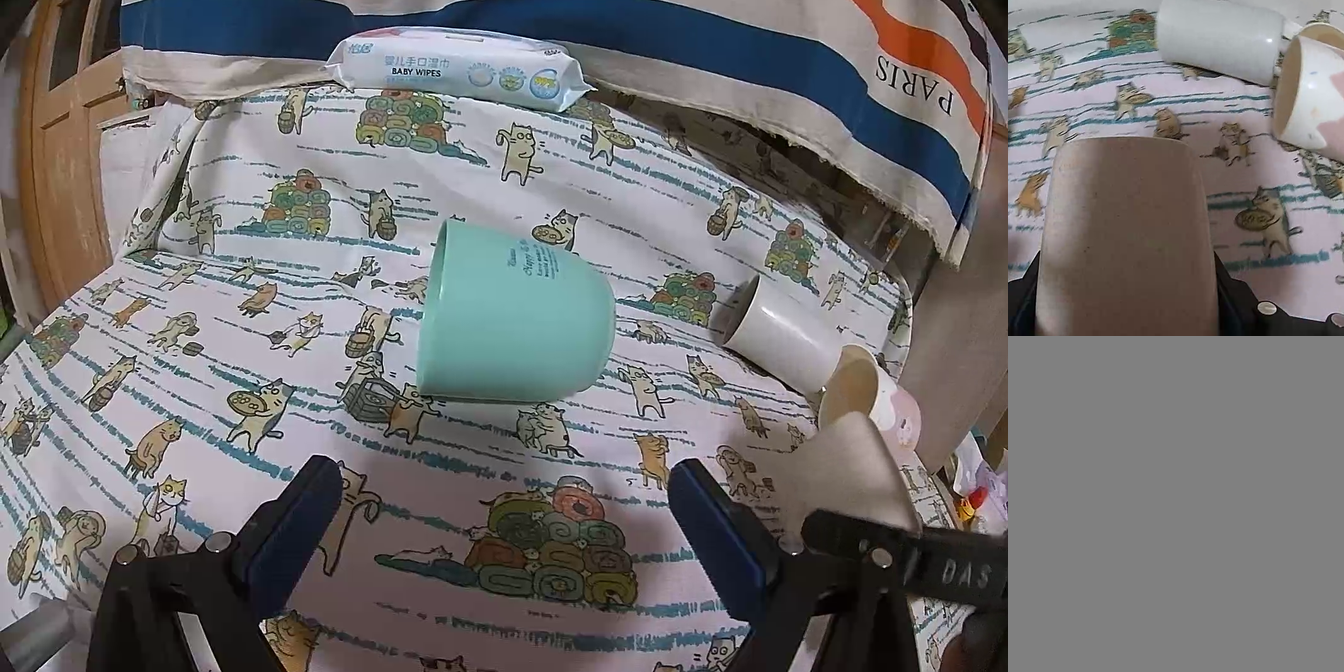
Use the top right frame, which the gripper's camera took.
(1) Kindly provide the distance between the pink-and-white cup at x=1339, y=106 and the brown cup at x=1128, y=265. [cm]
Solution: Approximately 15 cm.
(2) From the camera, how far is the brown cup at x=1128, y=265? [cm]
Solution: Roughly 8 cm from the viewpoint.
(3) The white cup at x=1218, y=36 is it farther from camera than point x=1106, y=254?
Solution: Yep.
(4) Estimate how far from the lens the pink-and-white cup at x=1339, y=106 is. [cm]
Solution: Around 14 cm.
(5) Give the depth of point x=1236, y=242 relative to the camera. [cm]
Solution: The depth is 16 cm.
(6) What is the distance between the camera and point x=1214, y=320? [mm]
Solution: 75 mm, roughly.
